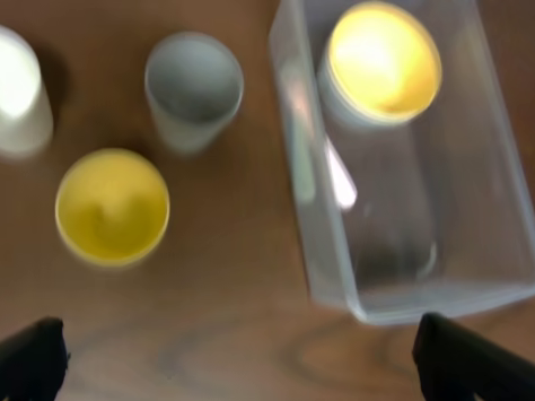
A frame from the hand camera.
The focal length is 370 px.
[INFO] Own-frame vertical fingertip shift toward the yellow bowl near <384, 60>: Up
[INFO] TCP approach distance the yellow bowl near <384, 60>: 35.4 centimeters
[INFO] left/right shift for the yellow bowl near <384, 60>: 16.4 centimeters to the right
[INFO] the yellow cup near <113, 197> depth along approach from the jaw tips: 22.2 centimeters
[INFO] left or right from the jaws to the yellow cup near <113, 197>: Left
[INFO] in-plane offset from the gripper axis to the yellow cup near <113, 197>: 10.5 centimeters to the left / 6.5 centimeters down
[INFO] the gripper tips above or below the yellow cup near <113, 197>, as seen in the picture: Below
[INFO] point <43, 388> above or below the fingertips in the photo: Below
